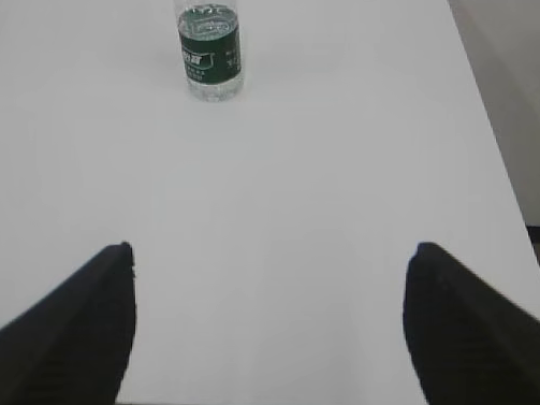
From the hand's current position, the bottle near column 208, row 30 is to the left.
